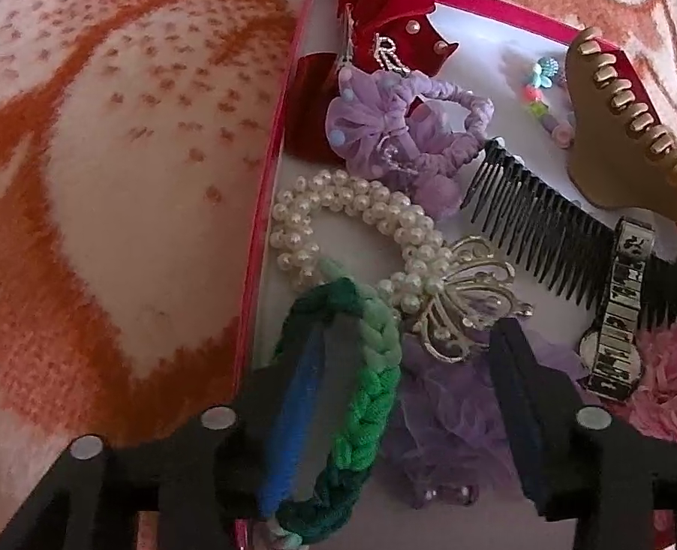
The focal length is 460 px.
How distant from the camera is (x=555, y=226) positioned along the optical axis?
18.1cm

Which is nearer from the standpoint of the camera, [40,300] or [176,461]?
[176,461]

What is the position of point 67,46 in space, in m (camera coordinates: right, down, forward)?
(-0.139, -0.104, 0.179)

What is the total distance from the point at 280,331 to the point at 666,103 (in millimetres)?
342

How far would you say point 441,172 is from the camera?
16.5cm

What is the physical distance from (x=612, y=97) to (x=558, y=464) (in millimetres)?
185

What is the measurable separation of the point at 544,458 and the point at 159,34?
227 millimetres

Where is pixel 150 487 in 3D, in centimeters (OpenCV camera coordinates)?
(-3.5, 3.9, 7.3)

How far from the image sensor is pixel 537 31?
0.782 feet

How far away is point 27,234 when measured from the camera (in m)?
0.14

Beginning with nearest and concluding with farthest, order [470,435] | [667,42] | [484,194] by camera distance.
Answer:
[470,435] → [484,194] → [667,42]

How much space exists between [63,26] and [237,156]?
13.1cm

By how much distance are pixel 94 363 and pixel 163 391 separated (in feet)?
0.08

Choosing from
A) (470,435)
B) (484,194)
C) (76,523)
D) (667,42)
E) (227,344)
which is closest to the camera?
(76,523)

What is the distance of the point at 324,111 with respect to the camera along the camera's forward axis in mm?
166

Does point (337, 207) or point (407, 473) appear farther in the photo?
point (337, 207)

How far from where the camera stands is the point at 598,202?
20.3cm

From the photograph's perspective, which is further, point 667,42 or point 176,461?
point 667,42

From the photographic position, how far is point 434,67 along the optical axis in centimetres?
21.7

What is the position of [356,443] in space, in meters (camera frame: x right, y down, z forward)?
(0.003, 0.043, 0.112)

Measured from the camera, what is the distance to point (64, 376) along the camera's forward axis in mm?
124

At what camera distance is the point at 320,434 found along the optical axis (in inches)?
4.77

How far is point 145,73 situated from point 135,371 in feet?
0.42
